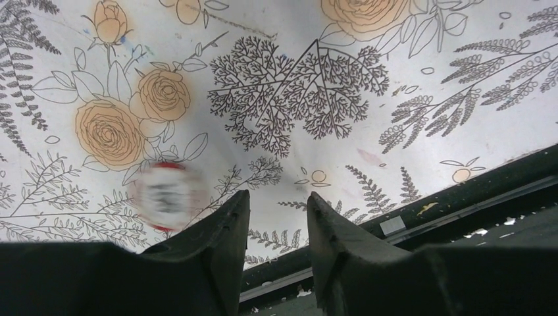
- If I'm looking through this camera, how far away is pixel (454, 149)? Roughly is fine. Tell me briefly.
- Around 0.14 m.
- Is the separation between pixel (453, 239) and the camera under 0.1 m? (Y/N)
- N
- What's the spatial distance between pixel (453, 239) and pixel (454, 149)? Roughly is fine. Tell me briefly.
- Around 0.06 m.
